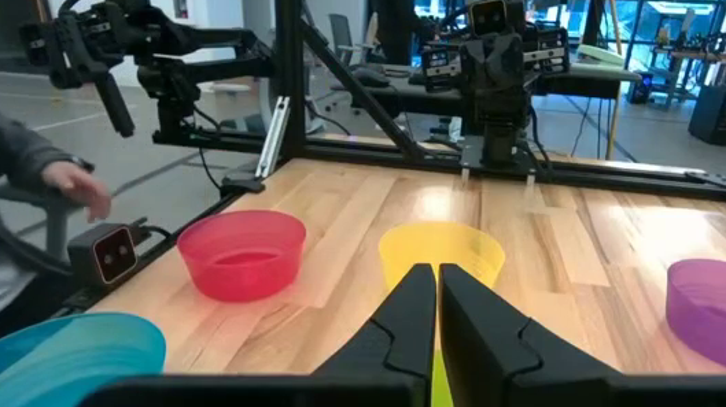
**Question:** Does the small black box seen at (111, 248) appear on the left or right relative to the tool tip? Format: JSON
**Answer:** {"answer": "left"}

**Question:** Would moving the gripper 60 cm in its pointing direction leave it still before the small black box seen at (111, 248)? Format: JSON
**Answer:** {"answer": false}

